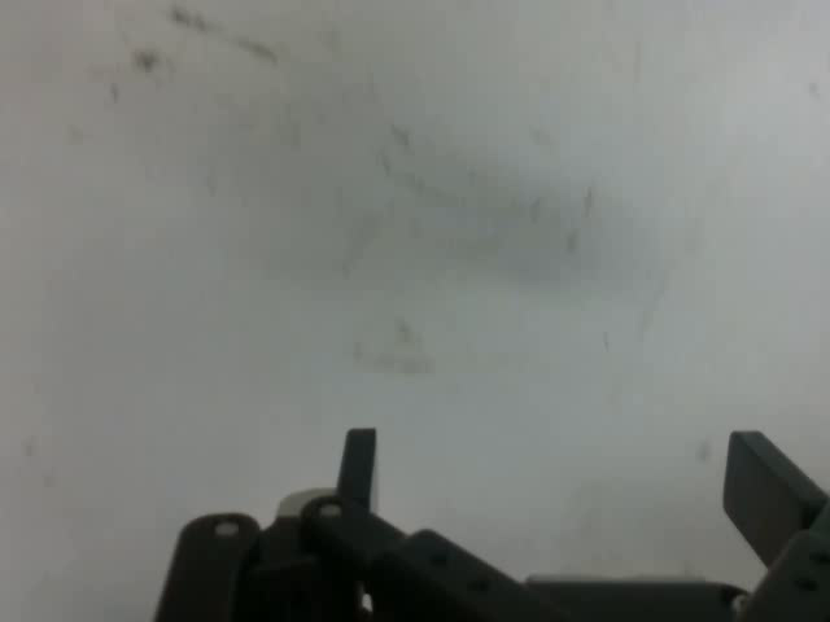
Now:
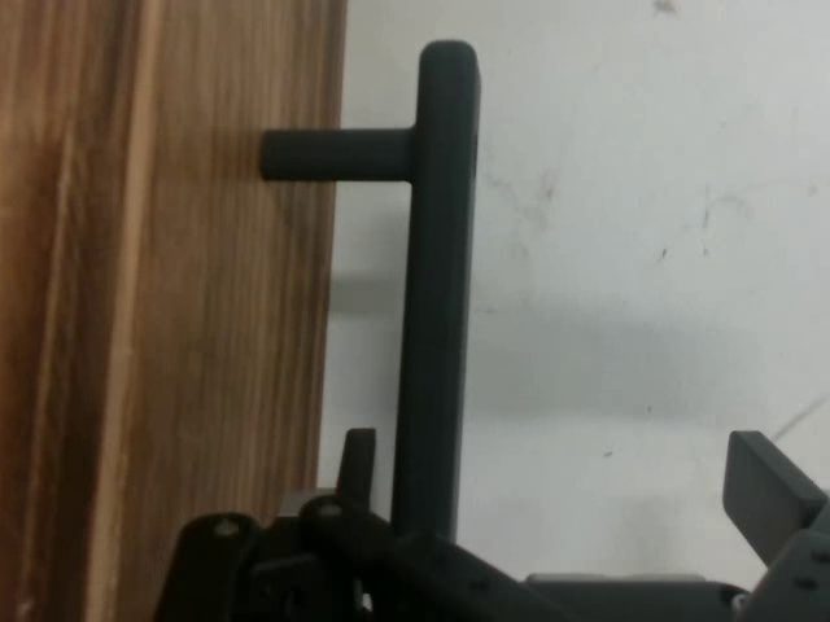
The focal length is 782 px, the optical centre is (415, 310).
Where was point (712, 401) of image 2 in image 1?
out of view
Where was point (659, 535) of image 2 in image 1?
out of view
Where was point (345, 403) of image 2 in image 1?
out of view
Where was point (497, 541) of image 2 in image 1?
out of view
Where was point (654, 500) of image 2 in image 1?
out of view
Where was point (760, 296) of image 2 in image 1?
out of view
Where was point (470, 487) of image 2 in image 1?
out of view
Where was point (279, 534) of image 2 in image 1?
on the gripper
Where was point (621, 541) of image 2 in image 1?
out of view
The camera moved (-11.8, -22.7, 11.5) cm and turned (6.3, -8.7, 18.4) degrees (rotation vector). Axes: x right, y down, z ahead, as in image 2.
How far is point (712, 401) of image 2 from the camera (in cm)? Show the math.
In image 1: out of view, so can't triangulate
Depth ~ 24.4 cm
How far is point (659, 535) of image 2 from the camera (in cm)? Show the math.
In image 1: out of view, so can't triangulate
Depth ~ 24.3 cm
